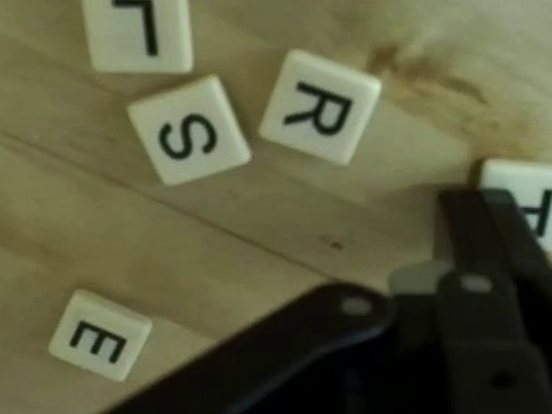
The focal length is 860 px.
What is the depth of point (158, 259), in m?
0.185
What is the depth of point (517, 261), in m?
0.138
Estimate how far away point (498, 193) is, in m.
0.163
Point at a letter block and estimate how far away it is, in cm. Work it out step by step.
Location: (104, 330)
Edges: (61, 319), (139, 353)
Size in pixels = √((139 − 61)² + (353 − 319)²) = 85 px
Actual size ≈ 1.9 cm
Depth = focal length × actual size / size in pixels = 860 × 1.9 / 85 = 19.2 cm
